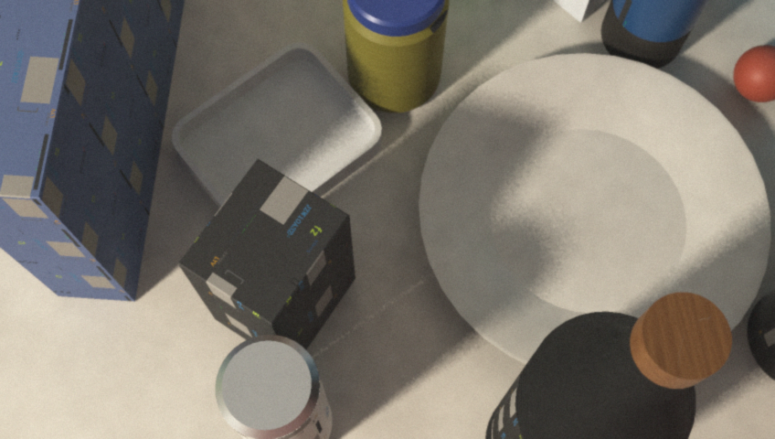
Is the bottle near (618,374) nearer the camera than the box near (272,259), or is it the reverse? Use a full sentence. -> In the depth comparison of the bottle near (618,374) and the box near (272,259), the closer one is the bottle.
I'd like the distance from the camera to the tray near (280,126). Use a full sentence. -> In camera coordinates, the tray near (280,126) has a depth of 26.7 inches.
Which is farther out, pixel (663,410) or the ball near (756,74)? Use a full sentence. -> Checking pixel (663,410) against the ball near (756,74), the farther from the camera turns out to be the ball near (756,74).
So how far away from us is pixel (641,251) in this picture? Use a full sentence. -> The estimated depth of pixel (641,251) from the camera is 25.4 inches.
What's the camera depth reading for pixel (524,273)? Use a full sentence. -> Along the camera's viewing axis, pixel (524,273) is 25.2 inches out.
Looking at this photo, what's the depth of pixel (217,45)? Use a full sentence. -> From where the picture was taken, pixel (217,45) is about 27.7 inches away.
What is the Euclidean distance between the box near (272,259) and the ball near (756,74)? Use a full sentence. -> The real-world distance between the box near (272,259) and the ball near (756,74) is approximately 14.3 inches.
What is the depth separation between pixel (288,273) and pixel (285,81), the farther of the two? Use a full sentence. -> Compared with pixel (288,273), pixel (285,81) is farther from the lens by 6.9 inches.
